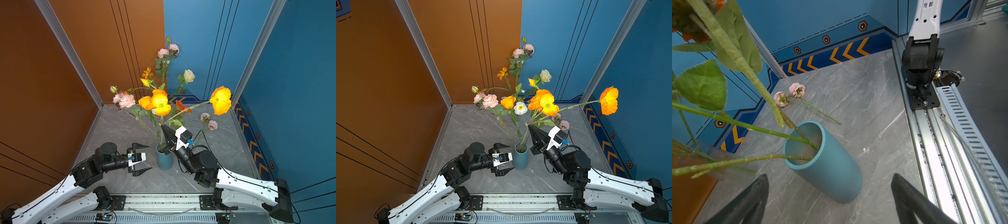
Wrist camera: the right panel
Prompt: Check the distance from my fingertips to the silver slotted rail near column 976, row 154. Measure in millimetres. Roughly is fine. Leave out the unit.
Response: 356

